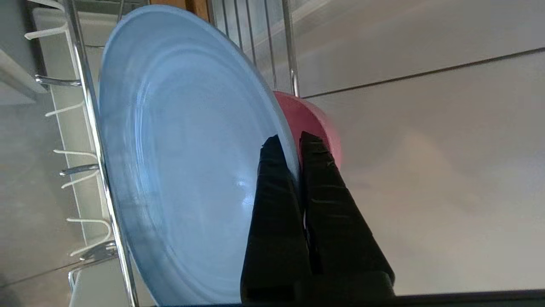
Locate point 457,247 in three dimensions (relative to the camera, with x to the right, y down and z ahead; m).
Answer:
(0.190, 0.091, 0.278)

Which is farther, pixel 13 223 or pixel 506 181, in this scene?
pixel 13 223

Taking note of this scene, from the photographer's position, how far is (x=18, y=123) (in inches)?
21.79

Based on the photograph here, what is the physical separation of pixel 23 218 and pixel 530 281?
32.46 inches

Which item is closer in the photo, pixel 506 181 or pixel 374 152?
pixel 506 181

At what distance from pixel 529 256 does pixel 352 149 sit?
20.5cm

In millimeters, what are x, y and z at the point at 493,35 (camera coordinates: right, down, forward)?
(181, -100, 220)

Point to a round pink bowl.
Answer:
(310, 124)

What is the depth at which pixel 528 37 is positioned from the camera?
0.203 metres

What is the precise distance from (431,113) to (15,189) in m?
0.762

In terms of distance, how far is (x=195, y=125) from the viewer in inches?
7.26

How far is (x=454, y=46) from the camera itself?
0.808ft

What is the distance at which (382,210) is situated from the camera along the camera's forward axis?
0.353 m

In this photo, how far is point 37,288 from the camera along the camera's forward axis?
607mm

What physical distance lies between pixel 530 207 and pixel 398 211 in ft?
0.418

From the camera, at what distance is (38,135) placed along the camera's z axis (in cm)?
57.0

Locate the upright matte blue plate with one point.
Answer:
(183, 162)

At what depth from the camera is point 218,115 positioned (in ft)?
0.554

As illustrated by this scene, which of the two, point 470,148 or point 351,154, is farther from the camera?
point 351,154
